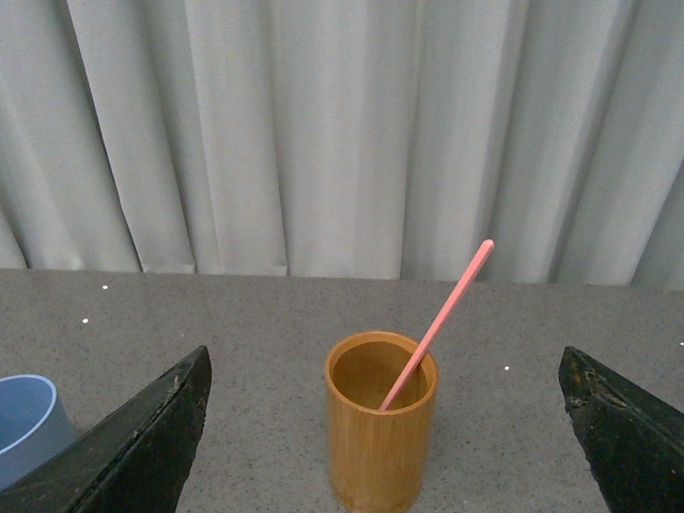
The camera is 35.1 centimeters above the table.
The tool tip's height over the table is 28.0 centimeters.
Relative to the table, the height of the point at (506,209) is 9.2 centimeters.
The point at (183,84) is 26.8 centimeters above the table.
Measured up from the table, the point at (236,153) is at 19.0 centimeters.
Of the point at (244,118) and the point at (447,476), the point at (244,118) is higher.
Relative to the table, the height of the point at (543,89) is 26.2 centimeters.
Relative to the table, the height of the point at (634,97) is 25.4 centimeters.
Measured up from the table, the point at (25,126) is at 22.0 centimeters.
